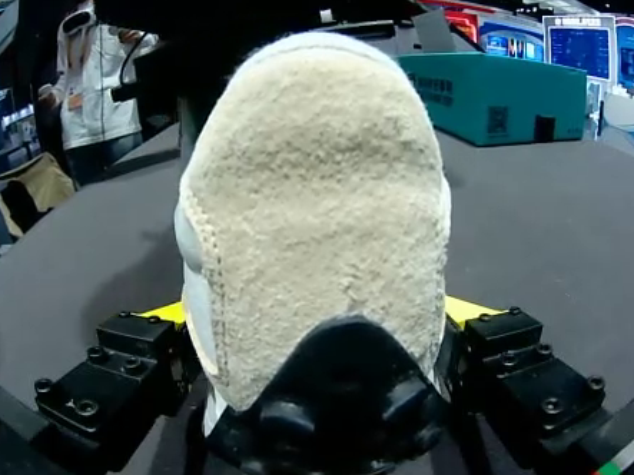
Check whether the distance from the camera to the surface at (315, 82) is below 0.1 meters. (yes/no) Yes.
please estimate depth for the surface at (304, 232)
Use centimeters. About 6.1 centimeters.
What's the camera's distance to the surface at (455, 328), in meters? About 0.083 meters.
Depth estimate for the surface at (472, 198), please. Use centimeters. About 25.6 centimeters.
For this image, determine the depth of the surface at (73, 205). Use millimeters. About 310 millimeters.
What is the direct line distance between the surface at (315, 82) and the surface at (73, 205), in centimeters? About 41.2 centimeters.
